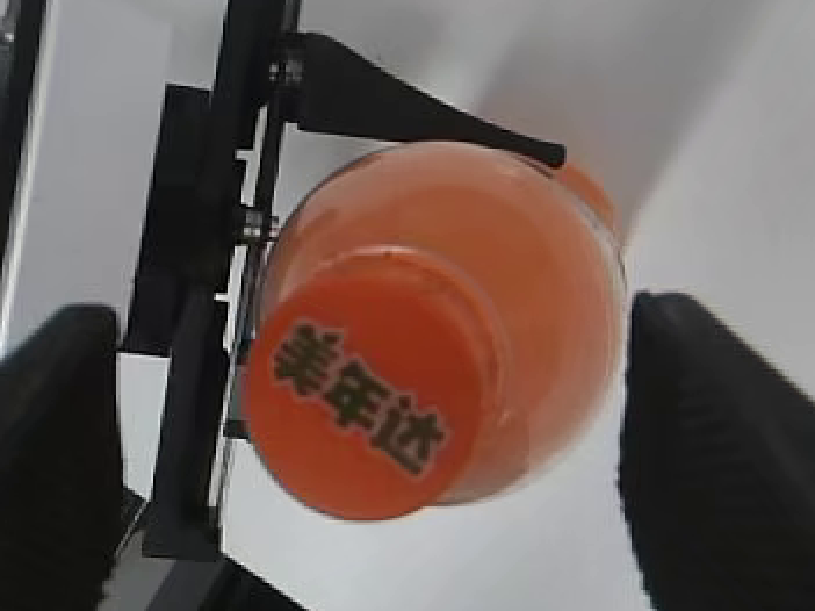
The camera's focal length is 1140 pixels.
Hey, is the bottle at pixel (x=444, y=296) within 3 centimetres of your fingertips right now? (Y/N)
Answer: Y.
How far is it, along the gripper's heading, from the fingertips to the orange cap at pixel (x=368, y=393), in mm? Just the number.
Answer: 7
